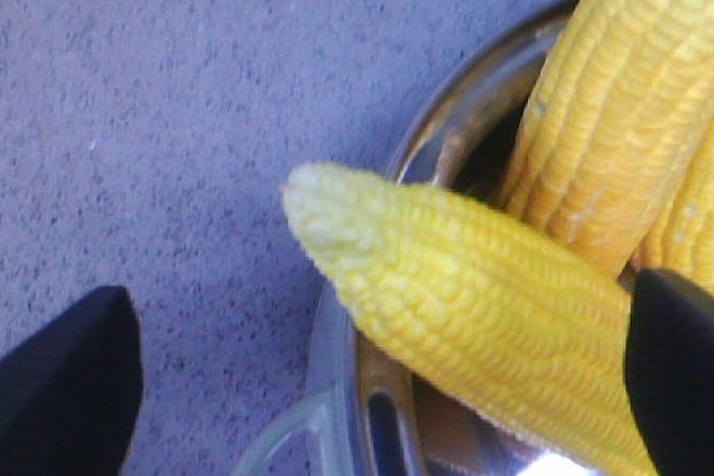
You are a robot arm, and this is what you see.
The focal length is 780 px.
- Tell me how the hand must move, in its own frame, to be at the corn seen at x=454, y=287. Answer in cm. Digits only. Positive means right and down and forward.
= (1.6, 2.3, 4.4)
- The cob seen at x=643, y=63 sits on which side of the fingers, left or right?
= right
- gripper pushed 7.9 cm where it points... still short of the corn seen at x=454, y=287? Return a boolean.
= false
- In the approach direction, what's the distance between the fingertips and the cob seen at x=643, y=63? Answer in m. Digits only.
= 0.079
